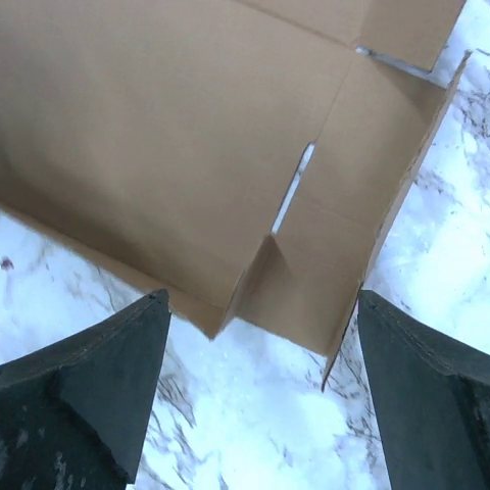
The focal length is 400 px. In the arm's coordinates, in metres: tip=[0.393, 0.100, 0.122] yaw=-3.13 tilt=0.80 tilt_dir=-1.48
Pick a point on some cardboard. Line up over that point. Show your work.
Cardboard: at (142, 128)
Going straight down, the gripper lands at: (283, 265)
Gap right in the image ~ -0.090 m
Gap up in the image ~ 0.089 m
Image right, in the arm's axes = (cos(yaw), sin(yaw)) = (cos(-3.13), sin(-3.13)) = (-1.000, -0.012)
Image up, in the arm's axes = (-sin(yaw), cos(yaw)) = (0.012, -1.000)
Move = gap right * image right + gap up * image up = -0.090 * (-1.000, -0.012) + 0.089 * (0.012, -1.000) = (0.091, -0.088) m
Target = tip + move = (0.393, 0.100) + (0.091, -0.088) = (0.484, 0.012) m
Length of the move = sqrt(0.091**2 + (-0.088)**2) = 0.127 m
Lined up already (within 0.02 m)? 0.127 >= 0.02, so no
